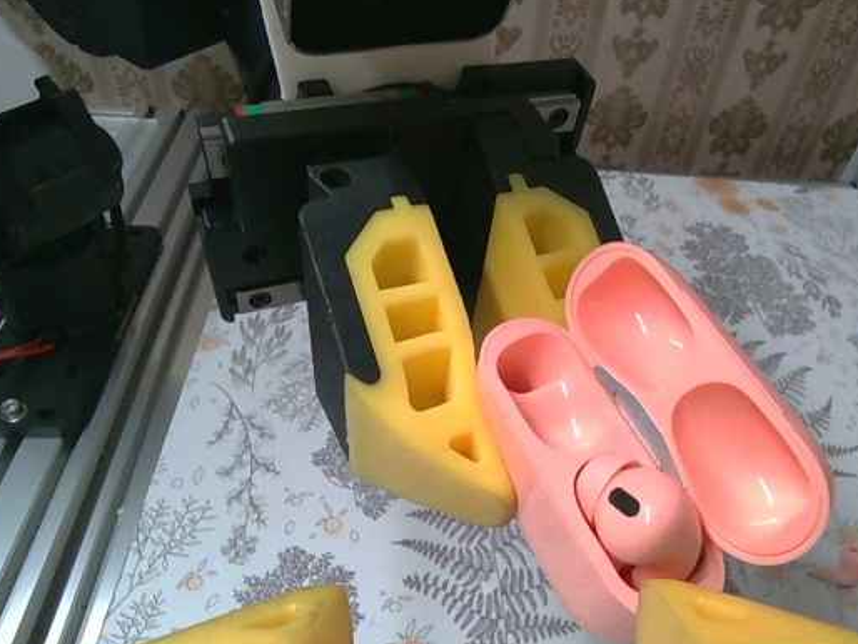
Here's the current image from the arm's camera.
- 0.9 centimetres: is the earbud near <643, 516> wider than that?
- yes
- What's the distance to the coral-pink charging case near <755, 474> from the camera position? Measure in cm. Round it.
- 10 centimetres
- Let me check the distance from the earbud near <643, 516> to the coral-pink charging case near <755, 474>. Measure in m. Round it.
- 0.02 metres
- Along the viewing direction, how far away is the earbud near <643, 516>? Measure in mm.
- 95 millimetres
